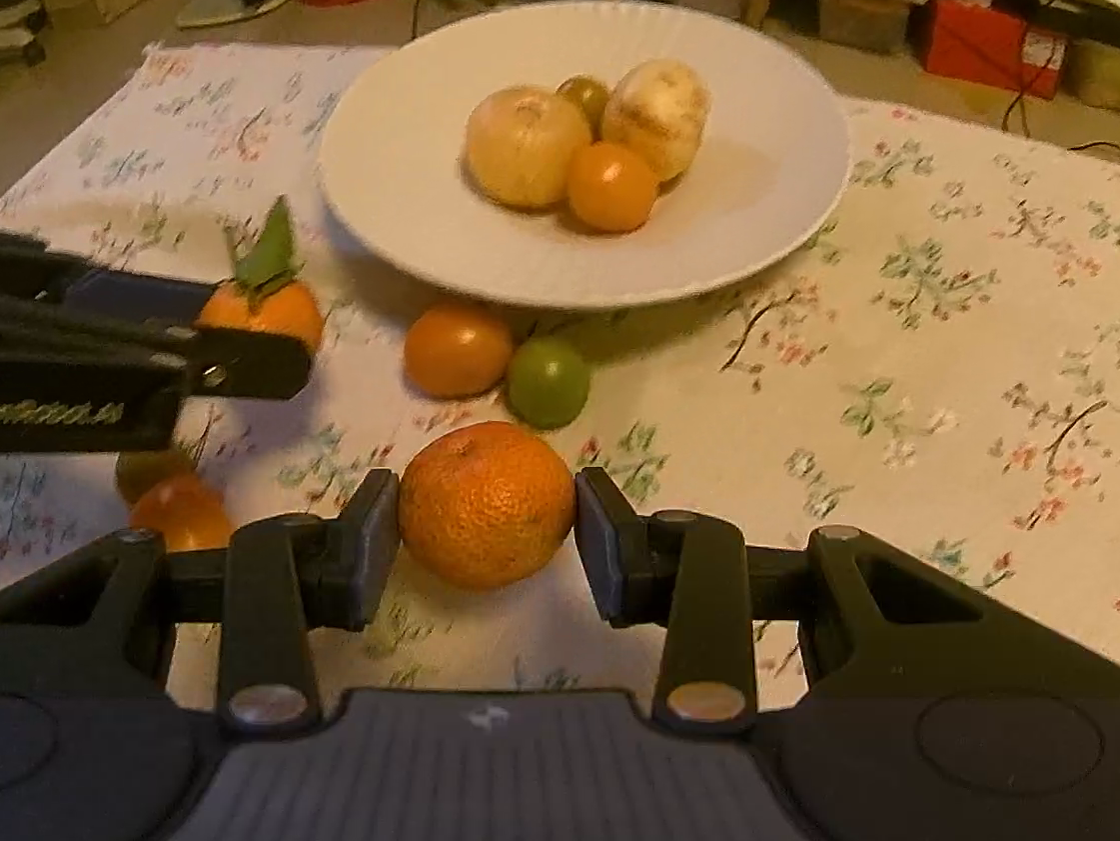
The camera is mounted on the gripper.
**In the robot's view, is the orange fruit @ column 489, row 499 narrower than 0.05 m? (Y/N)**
Y

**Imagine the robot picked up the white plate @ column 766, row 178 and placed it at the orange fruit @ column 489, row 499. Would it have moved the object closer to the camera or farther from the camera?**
closer

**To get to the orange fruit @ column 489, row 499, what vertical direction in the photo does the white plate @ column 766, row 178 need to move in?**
down

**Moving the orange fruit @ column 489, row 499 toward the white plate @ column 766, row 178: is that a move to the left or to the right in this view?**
right

